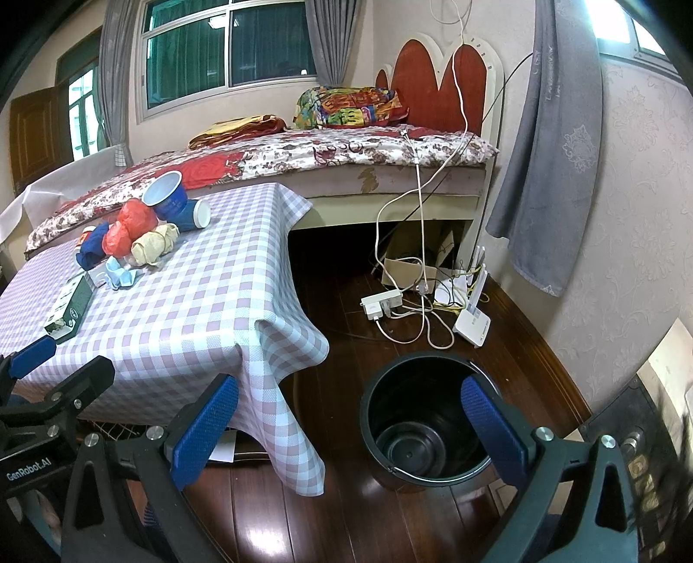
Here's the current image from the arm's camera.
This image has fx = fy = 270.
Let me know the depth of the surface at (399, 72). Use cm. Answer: That's 114 cm.
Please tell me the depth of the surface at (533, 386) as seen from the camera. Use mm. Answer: The depth is 637 mm.
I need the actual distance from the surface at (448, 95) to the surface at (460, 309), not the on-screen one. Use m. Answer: approx 0.90 m
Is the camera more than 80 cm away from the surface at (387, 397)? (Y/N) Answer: N
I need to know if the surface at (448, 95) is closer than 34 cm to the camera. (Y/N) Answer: N
